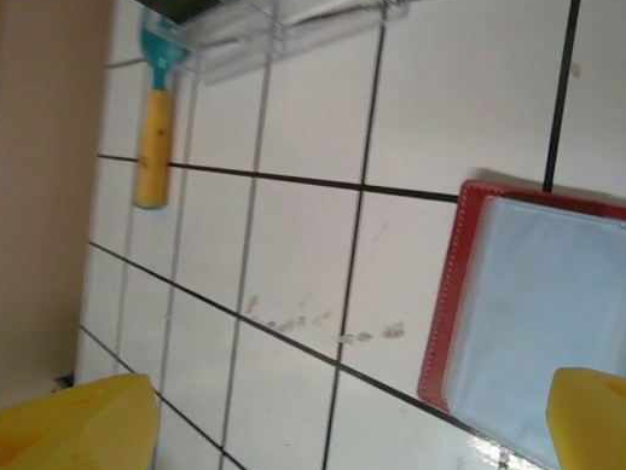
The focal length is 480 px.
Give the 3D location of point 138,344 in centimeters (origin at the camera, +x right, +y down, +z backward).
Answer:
(-16.4, 10.3, -46.0)

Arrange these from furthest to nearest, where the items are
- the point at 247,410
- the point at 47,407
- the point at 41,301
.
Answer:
the point at 41,301, the point at 247,410, the point at 47,407

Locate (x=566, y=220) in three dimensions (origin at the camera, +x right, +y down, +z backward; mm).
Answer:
(93, -5, -170)

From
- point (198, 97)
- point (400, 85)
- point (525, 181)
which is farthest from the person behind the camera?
point (198, 97)

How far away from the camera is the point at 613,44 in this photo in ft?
0.554

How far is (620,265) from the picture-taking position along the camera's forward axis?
15.7cm

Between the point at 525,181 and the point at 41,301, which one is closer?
the point at 525,181

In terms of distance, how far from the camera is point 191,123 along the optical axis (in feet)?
1.307

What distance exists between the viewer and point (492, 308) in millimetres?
191

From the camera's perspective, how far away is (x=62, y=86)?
22.55 inches

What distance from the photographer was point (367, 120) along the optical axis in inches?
10.14

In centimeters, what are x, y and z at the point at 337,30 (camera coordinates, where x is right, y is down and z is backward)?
(1.5, -12.0, -27.5)

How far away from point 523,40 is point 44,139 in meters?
0.555

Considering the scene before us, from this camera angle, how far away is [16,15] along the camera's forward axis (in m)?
0.539

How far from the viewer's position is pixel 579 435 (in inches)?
3.13

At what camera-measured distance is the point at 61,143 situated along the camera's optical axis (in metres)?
0.583

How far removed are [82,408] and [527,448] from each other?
0.165m

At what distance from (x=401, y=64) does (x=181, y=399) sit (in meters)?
0.311

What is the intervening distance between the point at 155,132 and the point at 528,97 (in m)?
0.310

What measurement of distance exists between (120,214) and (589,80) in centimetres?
44.7

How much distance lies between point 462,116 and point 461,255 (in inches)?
2.54

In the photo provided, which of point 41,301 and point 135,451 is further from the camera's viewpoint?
point 41,301

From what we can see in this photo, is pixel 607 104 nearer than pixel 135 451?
No
